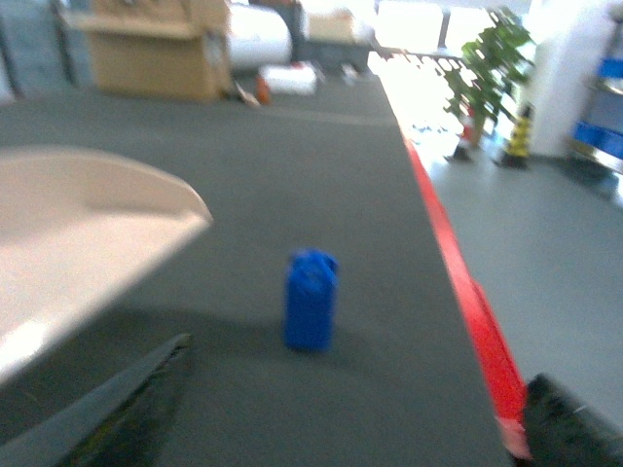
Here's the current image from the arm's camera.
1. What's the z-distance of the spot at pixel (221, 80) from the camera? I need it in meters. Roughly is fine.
Roughly 1.32 meters.
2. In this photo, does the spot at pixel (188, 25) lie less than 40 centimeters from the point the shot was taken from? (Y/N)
N
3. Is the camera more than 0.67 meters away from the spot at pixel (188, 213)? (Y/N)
N
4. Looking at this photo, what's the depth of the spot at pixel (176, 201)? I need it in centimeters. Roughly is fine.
Somewhere near 37 centimeters.
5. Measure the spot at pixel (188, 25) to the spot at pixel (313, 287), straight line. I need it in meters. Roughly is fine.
It's about 1.03 meters.
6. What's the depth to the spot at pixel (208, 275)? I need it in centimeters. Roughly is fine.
46 centimeters.
